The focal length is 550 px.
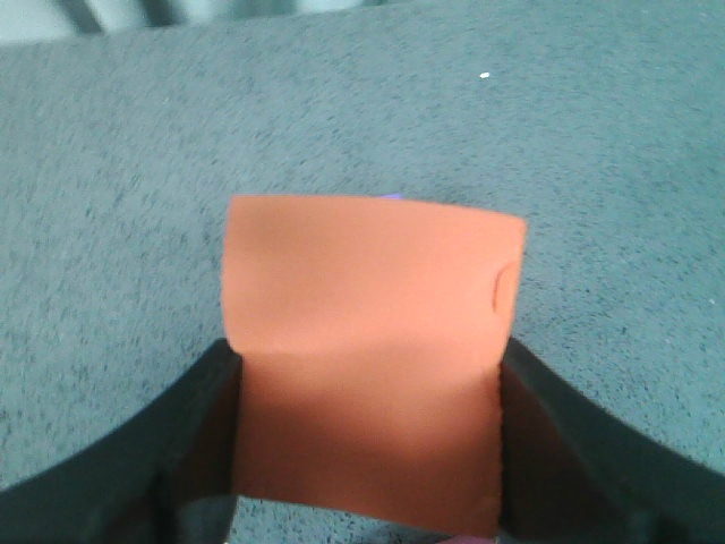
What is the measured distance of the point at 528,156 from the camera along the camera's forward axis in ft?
1.276

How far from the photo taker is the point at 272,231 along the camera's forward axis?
0.109 metres

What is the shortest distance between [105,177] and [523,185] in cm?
27.2

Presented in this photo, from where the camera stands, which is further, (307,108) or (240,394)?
(307,108)

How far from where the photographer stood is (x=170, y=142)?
360 mm

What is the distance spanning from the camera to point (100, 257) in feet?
1.082

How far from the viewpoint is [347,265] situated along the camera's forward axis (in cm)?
10.8

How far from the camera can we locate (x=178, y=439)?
7.8 cm

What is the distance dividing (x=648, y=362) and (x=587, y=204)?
0.109 meters

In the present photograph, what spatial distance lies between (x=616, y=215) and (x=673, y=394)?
119 millimetres

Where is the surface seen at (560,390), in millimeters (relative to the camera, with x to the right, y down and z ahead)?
(32, 24, 92)

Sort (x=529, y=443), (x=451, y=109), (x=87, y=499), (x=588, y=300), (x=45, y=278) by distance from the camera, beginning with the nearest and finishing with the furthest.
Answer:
(x=87, y=499)
(x=529, y=443)
(x=45, y=278)
(x=588, y=300)
(x=451, y=109)

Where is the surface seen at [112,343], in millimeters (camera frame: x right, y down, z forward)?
(-141, 55, 314)

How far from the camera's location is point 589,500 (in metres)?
0.071

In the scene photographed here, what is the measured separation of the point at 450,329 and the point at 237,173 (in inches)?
10.92

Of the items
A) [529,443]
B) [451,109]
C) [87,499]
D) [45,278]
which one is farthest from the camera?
[451,109]

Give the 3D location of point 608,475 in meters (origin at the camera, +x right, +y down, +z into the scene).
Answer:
(0.030, 0.028, 0.069)

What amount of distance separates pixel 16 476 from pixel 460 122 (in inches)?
13.29

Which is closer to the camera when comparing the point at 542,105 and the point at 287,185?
the point at 287,185

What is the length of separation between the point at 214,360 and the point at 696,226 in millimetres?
384

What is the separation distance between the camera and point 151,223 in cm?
34.0

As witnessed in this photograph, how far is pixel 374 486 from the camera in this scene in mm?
103

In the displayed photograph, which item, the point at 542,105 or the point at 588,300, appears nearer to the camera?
the point at 588,300
